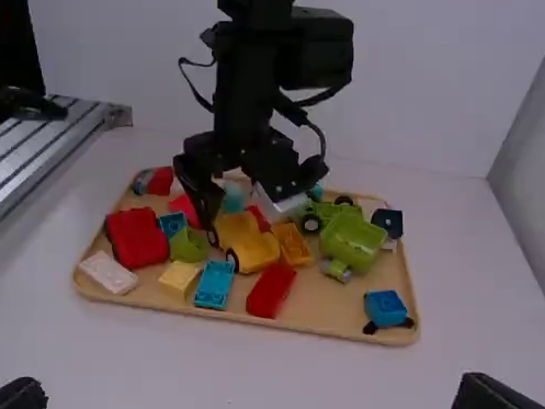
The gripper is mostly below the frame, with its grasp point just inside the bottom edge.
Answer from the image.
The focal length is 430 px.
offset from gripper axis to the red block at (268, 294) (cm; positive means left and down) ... (-1.7, 17.2)
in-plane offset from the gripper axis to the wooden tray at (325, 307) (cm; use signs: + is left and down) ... (-8.1, 19.8)
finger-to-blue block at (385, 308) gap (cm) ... 37.7
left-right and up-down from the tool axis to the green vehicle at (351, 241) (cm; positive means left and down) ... (-11.8, 14.8)
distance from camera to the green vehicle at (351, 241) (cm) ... 50.6
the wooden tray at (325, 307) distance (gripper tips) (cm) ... 38.7
